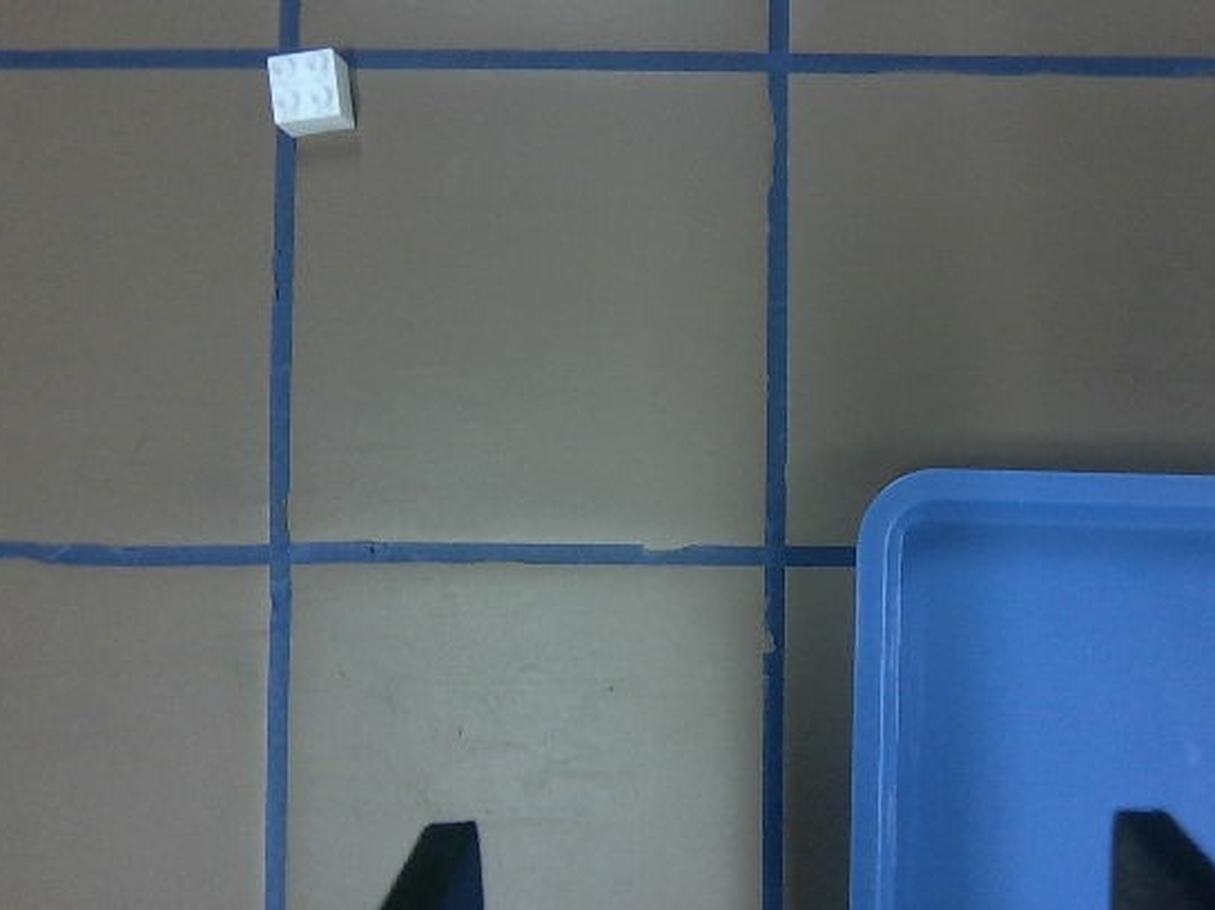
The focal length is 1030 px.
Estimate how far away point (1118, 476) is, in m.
0.47
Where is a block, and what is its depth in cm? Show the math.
Pixel: (308, 79)
Opposite edges: (305, 51), (315, 133)
Span in the image = √((315 - 305)² + (133 - 51)²) = 83 px
Real span ≈ 3.6 cm
Distance from the camera = focal length × real span / span in the image = 1030 × 3.6 / 83 = 44.7 cm
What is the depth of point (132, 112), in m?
0.49
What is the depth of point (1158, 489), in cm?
46.9
